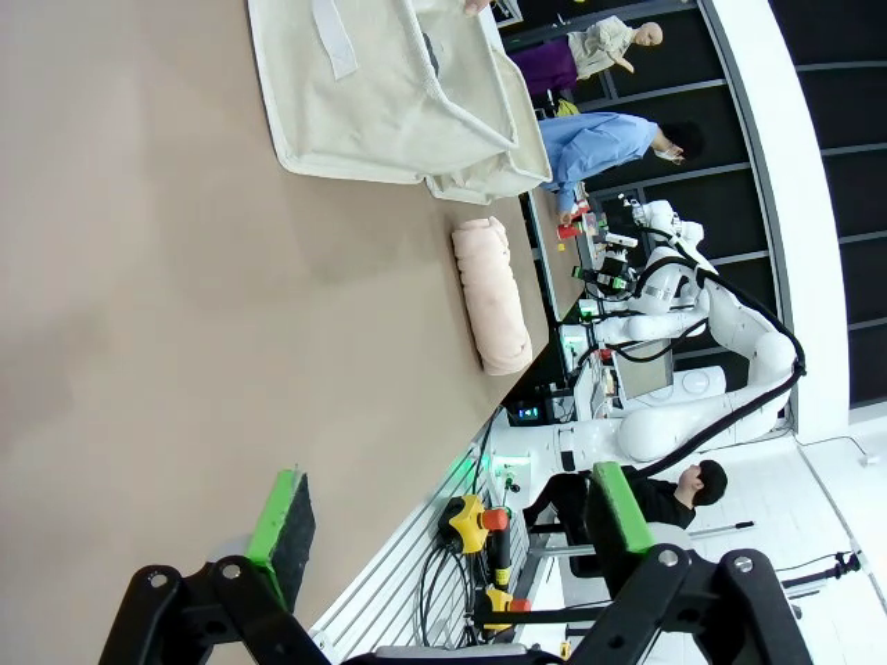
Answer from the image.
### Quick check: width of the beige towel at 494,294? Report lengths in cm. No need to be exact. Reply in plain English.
A grasp on the beige towel at 494,294 requires a jaw opening of about 8 cm.

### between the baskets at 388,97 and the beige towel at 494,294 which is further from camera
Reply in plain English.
Out of the baskets at 388,97 and the beige towel at 494,294, the one further from the camera is the beige towel.

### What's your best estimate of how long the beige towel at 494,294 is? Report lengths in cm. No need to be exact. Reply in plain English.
The maximum extent of the beige towel at 494,294 is roughly 22 cm.

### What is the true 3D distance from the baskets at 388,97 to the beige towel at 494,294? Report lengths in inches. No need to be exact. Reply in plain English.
In the real scene, the baskets at 388,97 and the beige towel at 494,294 are separated by 15 in, point to point.

